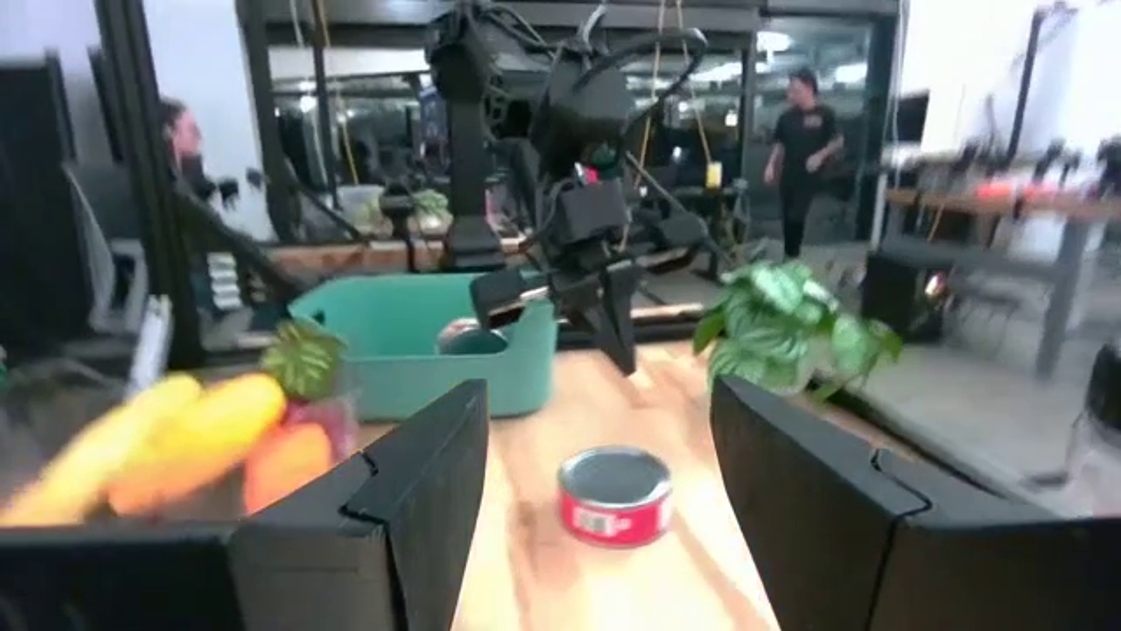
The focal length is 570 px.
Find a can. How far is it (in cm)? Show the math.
Location: (596, 510)
Opposite edges: (557, 496), (671, 496)
Size in pixels = 671 − 557 = 114 px
Real size ≈ 8.1 cm
Distance from the camera = focal length × real size / size in pixels = 570 × 8.1 / 114 = 40.5 cm
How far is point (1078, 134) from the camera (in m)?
3.410
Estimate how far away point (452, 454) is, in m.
0.079
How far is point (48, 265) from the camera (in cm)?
194.9
